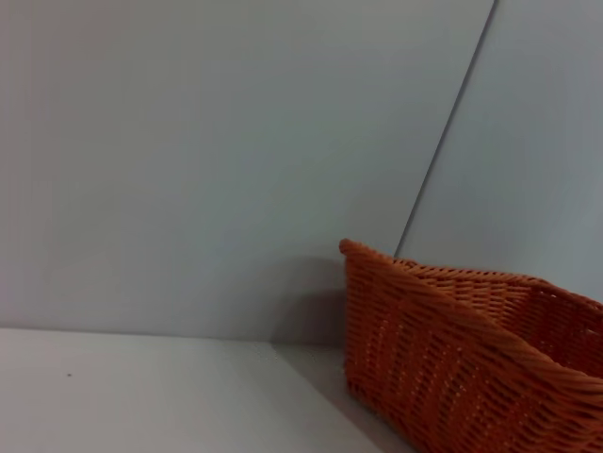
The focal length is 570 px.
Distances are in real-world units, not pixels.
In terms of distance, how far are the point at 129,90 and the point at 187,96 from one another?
3.6cm

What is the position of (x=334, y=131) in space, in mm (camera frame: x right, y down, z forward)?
(29, -71, 418)

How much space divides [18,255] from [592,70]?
1.601ft

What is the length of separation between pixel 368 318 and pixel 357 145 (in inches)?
5.16

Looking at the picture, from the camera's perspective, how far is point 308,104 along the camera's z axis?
0.400m

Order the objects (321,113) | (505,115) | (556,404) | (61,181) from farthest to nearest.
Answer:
(505,115) → (321,113) → (61,181) → (556,404)

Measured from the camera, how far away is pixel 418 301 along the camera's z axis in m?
0.343

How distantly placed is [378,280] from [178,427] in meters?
0.150

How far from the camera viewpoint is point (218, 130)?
37.7cm

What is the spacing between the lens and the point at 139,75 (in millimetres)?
343

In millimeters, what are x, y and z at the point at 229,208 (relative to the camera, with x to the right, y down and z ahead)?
(-46, -15, 401)

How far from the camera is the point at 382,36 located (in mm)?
405

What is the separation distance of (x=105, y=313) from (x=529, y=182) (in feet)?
1.274

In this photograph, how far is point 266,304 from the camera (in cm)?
44.6

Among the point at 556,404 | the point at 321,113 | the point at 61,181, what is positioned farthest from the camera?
the point at 321,113

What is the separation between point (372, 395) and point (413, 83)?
0.752ft

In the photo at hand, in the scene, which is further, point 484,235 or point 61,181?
point 484,235

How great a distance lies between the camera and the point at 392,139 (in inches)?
17.46

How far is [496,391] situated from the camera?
307mm

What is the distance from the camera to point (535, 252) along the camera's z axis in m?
0.581

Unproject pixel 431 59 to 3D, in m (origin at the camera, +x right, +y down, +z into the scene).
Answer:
(0.102, -0.126, 0.432)

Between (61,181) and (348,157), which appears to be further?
(348,157)
